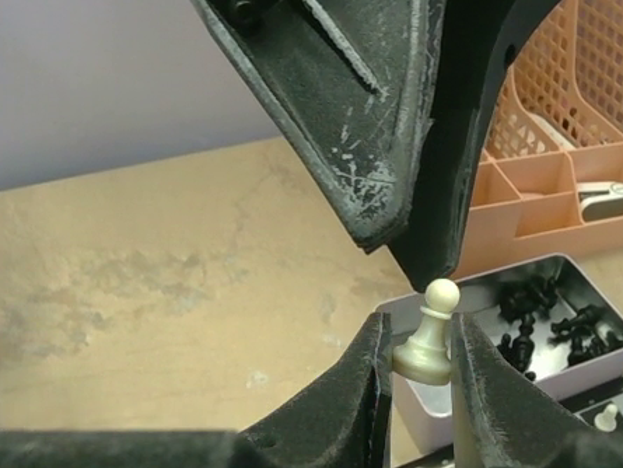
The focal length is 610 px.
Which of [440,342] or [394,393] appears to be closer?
[440,342]

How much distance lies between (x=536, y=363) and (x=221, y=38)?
1.353 feet

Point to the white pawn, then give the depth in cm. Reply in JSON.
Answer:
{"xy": [429, 338], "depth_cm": 14.0}

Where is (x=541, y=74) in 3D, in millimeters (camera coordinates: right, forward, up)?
(277, 709, 194)

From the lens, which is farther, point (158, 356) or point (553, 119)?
point (553, 119)

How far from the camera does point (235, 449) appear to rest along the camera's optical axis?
3.7 centimetres

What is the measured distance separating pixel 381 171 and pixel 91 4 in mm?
598

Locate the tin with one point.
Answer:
(553, 386)

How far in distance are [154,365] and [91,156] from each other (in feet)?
1.05

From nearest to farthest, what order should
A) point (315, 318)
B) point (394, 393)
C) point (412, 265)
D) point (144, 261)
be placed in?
point (412, 265), point (394, 393), point (315, 318), point (144, 261)

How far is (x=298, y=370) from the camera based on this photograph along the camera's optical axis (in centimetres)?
49.6

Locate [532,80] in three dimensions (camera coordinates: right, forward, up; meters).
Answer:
(0.271, 0.722, 0.190)

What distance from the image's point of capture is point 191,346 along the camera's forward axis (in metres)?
0.52

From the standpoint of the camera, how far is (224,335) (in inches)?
20.84

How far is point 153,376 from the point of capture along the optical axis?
1.645ft

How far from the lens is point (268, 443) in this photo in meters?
0.07

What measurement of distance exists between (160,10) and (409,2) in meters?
0.58

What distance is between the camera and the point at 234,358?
1.675ft

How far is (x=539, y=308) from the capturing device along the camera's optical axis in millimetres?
524
